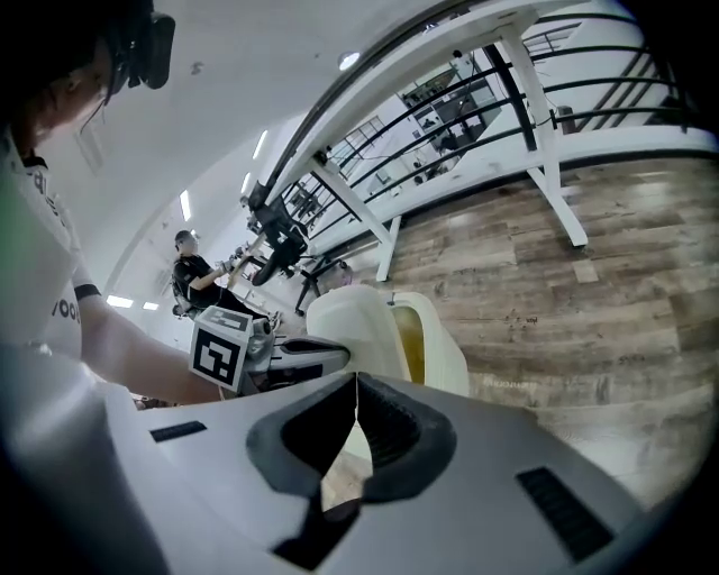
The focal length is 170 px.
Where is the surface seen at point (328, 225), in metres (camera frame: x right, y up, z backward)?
(-0.343, 0.740, -1.863)

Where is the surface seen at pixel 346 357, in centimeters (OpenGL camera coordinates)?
(-1.6, -9.3, -22.0)

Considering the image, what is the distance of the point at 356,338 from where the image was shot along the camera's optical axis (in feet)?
0.779

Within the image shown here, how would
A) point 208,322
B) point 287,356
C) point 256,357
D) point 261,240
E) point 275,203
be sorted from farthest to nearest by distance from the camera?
1. point 261,240
2. point 275,203
3. point 287,356
4. point 256,357
5. point 208,322

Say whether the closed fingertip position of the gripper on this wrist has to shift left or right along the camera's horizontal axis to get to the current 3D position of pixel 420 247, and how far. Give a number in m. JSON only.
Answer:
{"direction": "right", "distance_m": 0.388}

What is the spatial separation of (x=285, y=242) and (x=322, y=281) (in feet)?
1.878

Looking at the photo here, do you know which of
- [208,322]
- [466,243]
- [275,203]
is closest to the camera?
[208,322]

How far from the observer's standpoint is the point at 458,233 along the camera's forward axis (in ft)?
2.725

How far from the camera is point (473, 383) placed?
461 mm

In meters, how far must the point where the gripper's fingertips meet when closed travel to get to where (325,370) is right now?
0.112

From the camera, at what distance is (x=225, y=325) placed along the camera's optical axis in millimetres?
157

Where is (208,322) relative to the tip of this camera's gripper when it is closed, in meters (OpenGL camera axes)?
(-0.149, 0.018, -0.034)

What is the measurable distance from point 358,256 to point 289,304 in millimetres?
901

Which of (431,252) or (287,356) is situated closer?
(287,356)

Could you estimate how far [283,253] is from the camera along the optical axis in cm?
120.3

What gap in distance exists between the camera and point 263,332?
20.3cm

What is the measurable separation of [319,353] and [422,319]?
189 mm

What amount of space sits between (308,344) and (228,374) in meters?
0.114

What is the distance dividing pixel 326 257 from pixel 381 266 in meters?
1.010

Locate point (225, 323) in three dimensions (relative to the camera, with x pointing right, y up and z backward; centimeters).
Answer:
(-14.9, -3.9, -15.9)

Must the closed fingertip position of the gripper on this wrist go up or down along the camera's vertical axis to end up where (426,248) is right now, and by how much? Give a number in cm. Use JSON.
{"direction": "up", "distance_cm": 29.3}

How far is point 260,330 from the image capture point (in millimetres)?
201

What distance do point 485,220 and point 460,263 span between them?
0.301m

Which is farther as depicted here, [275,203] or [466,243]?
[275,203]

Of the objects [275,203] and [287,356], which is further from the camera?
[275,203]

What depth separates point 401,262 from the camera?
103.4 cm

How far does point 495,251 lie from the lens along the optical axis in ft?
2.063
